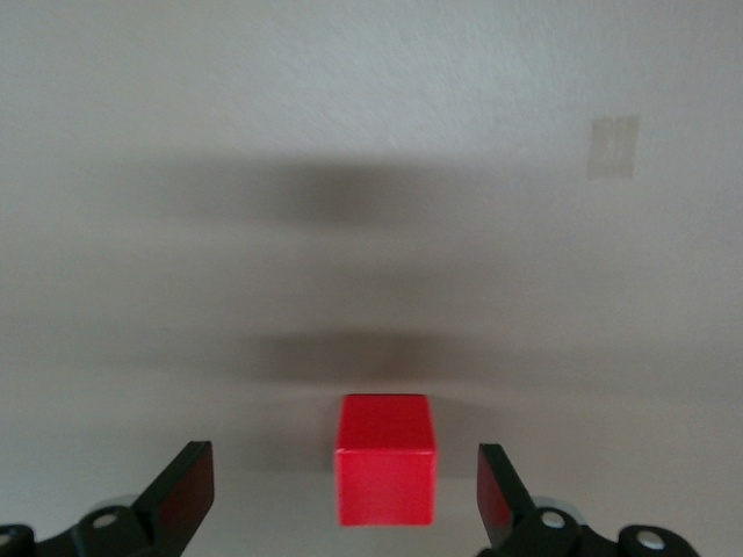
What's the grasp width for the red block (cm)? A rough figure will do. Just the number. 5
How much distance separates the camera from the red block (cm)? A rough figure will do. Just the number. 21
